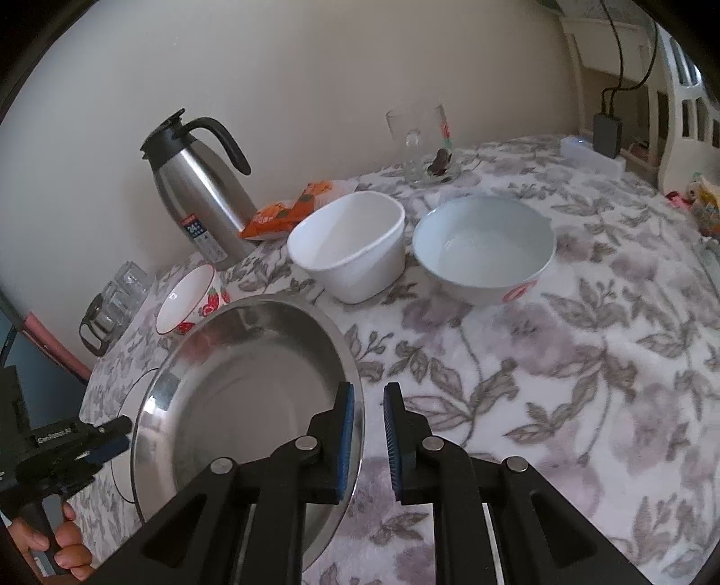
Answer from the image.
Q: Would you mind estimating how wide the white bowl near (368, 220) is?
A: 9.8 cm
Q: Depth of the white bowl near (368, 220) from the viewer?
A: 28.1 cm
